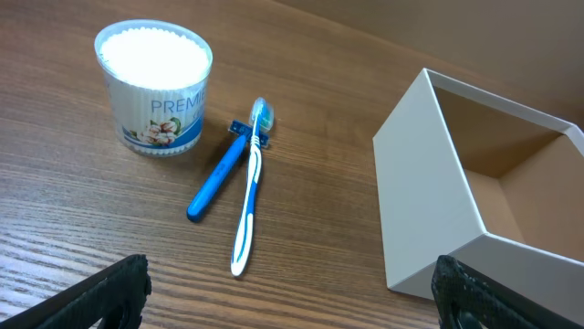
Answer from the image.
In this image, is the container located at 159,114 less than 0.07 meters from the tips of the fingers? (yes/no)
No.

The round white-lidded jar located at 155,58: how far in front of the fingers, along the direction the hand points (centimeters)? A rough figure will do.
16 centimeters.

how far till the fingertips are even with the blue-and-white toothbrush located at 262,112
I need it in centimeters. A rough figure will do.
23 centimeters.

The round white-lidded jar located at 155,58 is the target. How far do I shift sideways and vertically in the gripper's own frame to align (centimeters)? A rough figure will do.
10 centimeters left; 5 centimeters up.

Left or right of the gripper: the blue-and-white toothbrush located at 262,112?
Left.

